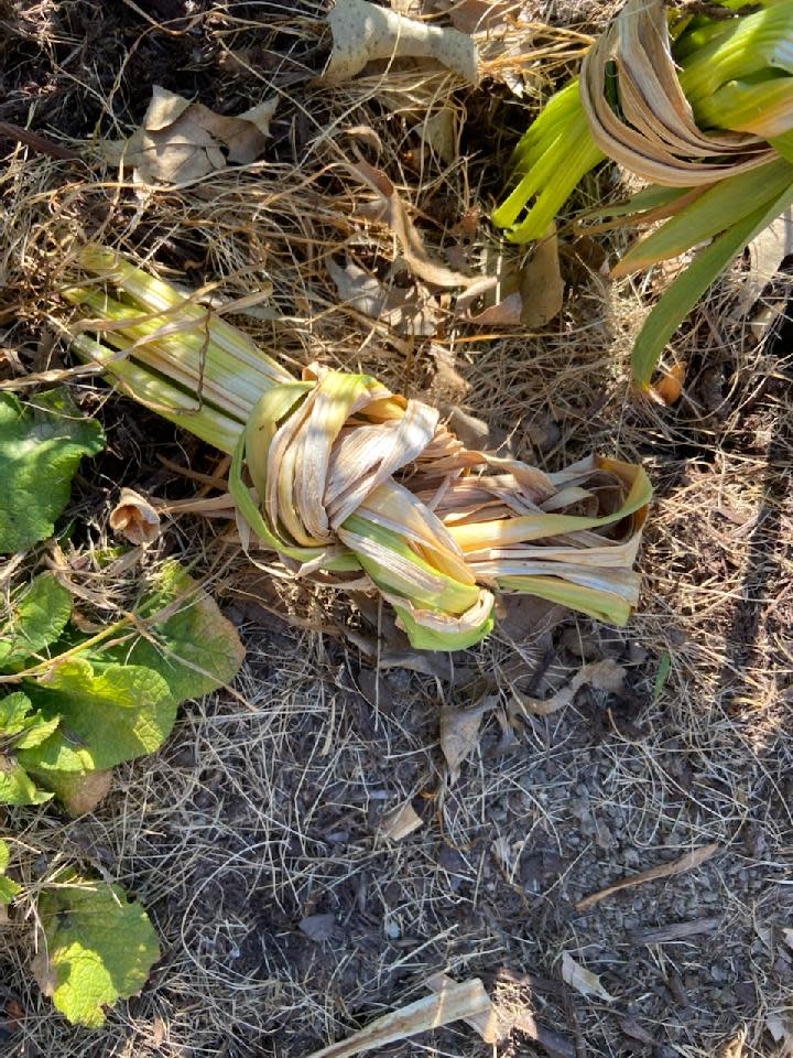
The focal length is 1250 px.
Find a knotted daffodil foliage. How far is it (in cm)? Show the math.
Position in the image: (368, 471)
Edge pixels: (68, 299), (632, 607)
Apparent size = sqrt((632 - 68)**2 + (607 - 299)**2) = 643 px
True size ~ 21.2 cm
Depth = focal length * true size / apparent size = 1250 * 21.2 / 643 = 41.2 cm
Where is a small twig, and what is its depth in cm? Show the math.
Position in the image: (673, 931)
Edge pixels: (628, 939), (720, 922)
Apparent size = sqrt((720 - 628)**2 + (939 - 922)**2) = 94 px
True size ~ 3.5 cm
Depth = focal length * true size / apparent size = 1250 * 3.5 / 94 = 46.5 cm
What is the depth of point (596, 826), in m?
0.469
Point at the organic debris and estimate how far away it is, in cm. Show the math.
Position in the image: (191, 140)
Edge pixels: (105, 153), (268, 127)
Apparent size = sqrt((268 - 105)**2 + (153 - 127)**2) = 165 px
True size ~ 5.6 cm
Depth = focal length * true size / apparent size = 1250 * 5.6 / 165 = 42.4 cm
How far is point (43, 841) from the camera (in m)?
0.446
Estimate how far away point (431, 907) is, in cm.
46.3
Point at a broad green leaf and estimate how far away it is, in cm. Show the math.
Position in the image: (99, 715)
Edge pixels: (19, 752), (171, 694)
Apparent size = sqrt((171 - 19)**2 + (752 - 694)**2) = 163 px
True size ~ 5.6 cm
Depth = focal length * true size / apparent size = 1250 * 5.6 / 163 = 42.9 cm
